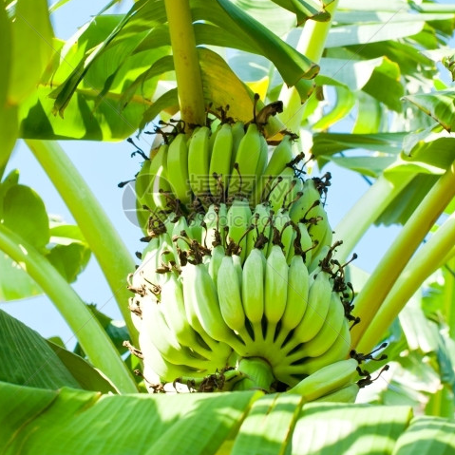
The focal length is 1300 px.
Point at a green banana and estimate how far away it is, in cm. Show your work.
Position in the image: (180, 319)
Edges: (164, 281), (201, 365)
Apparent span = √((201 − 164)² + (365 − 281)²) = 92 px
Real span ≈ 14.3 cm
Depth = focal length × real span ÷ apparent span = 1300 × 14.3 ÷ 92 = 202.1 cm
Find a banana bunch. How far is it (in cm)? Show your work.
Position in the image: (239, 268)
Edges: (192, 129), (281, 389)
Apparent span = √((281 − 192)² + (389 − 129)²) = 275 px
Real span ≈ 44.0 cm
Depth = focal length × real span ÷ apparent span = 1300 × 44.0 ÷ 275 = 208.0 cm
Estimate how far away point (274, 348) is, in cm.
205.7
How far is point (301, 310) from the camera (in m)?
2.009
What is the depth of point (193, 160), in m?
2.208
